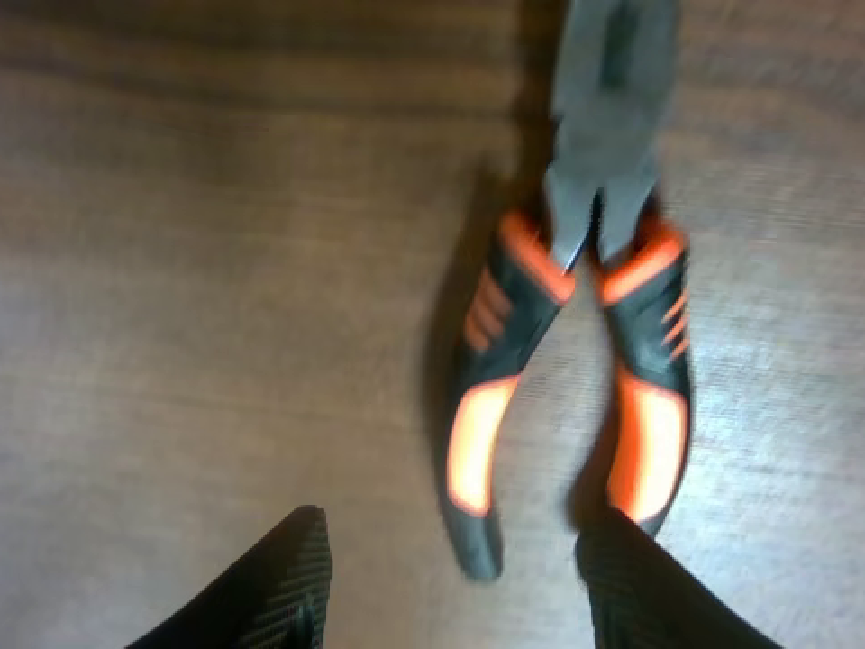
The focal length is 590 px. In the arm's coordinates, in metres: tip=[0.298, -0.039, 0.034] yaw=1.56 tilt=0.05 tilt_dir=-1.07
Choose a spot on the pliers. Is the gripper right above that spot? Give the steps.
Pliers: at (617, 44)
Spot straight below the gripper: (460, 428)
Offset right in the image ~ 0.024 m
Offset up in the image ~ 0.072 m
Image right, in the arm's axes = (cos(yaw), sin(yaw)) = (cos(1.56), sin(1.56)) = (0.011, 1.000)
Image up, in the arm's axes = (-sin(yaw), cos(yaw)) = (-1.000, 0.011)
Move = offset right * image right + offset up * image up = 0.024 * (0.011, 1.000) + 0.072 * (-1.000, 0.011) = (-0.072, 0.025) m
New position = tip + move = (0.298, -0.039) + (-0.072, 0.025) = (0.226, -0.014) m
Distance to move = sqrt((-0.072)**2 + 0.025**2) = 0.076 m
Lined up (within 0.02 m)? 0.076 >= 0.02, so no
